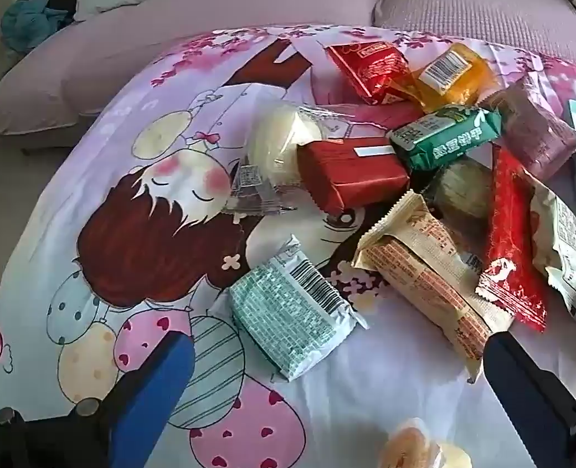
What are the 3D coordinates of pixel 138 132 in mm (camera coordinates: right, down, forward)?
(-159, -104, 320)

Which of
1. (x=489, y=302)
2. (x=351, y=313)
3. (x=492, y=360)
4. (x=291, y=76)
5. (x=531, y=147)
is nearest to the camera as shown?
(x=492, y=360)

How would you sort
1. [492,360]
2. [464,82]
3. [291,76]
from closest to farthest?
[492,360] → [464,82] → [291,76]

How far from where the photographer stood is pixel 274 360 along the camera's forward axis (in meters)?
0.16

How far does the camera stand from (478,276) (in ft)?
0.50

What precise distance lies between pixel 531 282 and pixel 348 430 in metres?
0.13

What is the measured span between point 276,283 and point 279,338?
30mm

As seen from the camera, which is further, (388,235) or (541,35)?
(541,35)

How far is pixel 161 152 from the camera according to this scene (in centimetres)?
29.1

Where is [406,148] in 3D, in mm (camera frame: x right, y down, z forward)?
(76, -56, 205)

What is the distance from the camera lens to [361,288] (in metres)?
0.20

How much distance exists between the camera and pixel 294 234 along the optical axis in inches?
8.96

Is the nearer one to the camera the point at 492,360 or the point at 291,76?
the point at 492,360

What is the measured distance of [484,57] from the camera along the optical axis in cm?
30.1

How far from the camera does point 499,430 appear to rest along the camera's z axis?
0.13m

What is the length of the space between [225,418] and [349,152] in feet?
0.58

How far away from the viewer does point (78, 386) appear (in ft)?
0.63

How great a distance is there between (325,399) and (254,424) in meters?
0.04

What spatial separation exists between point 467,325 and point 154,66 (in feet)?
1.55

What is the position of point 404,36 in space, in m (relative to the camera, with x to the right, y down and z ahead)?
(0.133, -0.242, 0.346)

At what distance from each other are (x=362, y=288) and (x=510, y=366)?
0.12 m

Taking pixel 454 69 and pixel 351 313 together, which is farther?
pixel 454 69

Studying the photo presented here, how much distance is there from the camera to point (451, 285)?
5.97 inches
